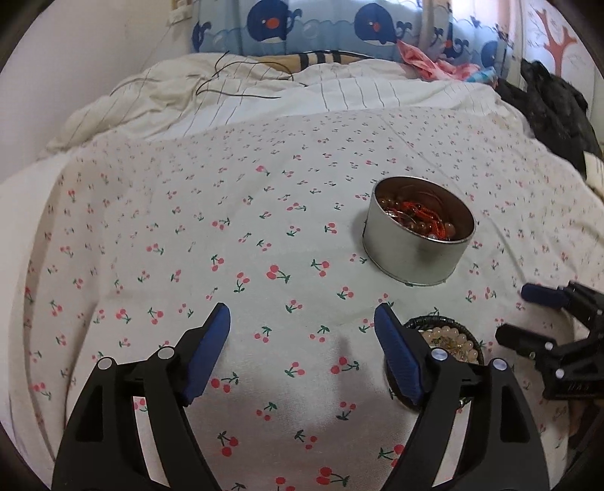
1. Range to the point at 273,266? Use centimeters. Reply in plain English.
From the viewpoint of this photo, the point at 273,266 is 19.5 centimeters away.
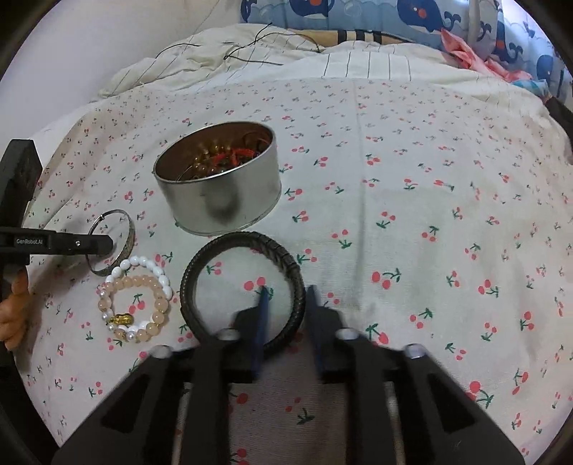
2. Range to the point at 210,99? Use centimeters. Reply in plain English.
From the viewpoint of this photo, the point at 210,99 is 36.9 centimeters away.
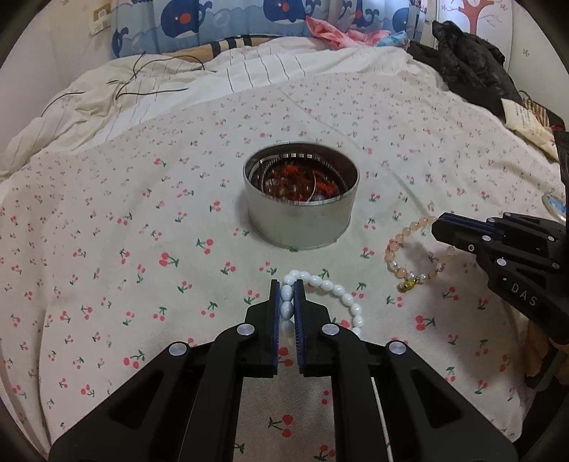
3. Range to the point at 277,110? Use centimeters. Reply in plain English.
From the viewpoint of this photo, the point at 277,110 is 35.3 centimeters away.
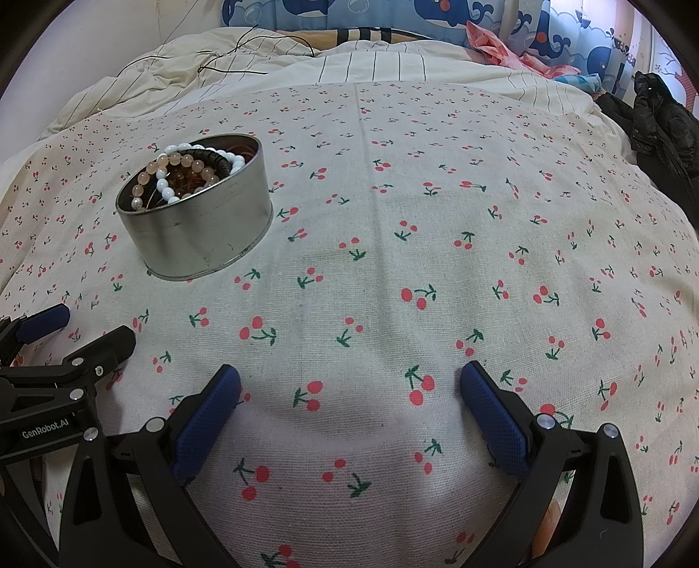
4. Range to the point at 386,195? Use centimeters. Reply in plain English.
From the viewpoint of this photo, the point at 386,195 is 15.6 centimeters away.
